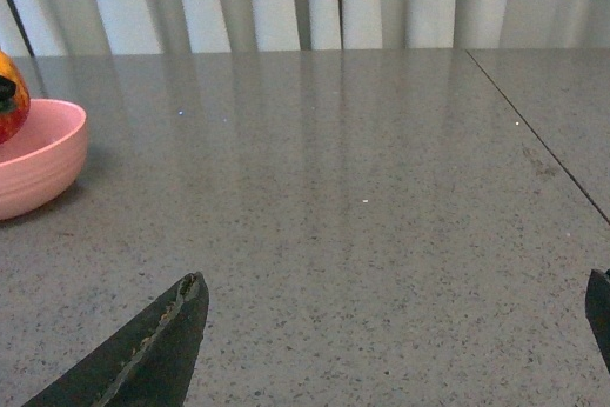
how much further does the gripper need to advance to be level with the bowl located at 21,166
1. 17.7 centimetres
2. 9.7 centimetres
1. 17.7 centimetres
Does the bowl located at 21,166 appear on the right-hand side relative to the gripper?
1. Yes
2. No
2. No
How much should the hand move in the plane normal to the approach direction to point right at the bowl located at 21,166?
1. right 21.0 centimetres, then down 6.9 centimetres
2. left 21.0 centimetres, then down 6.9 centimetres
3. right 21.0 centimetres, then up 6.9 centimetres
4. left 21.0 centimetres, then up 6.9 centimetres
2. left 21.0 centimetres, then down 6.9 centimetres
